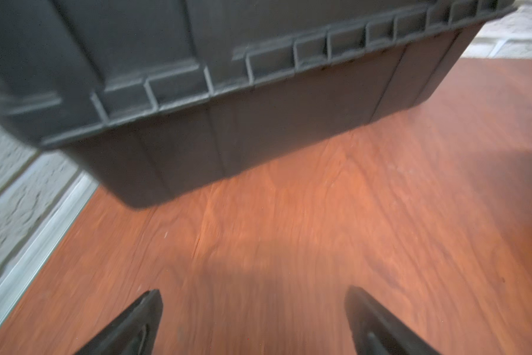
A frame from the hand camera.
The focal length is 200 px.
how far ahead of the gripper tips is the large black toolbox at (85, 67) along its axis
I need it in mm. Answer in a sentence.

The along-axis distance from the fingertips to the large black toolbox at (85, 67) works out to 41 millimetres.

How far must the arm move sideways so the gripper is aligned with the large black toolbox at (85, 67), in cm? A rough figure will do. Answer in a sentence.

To line the gripper up with the large black toolbox at (85, 67), it needs to move 8 centimetres to the left.

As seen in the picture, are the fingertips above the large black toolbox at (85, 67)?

No.

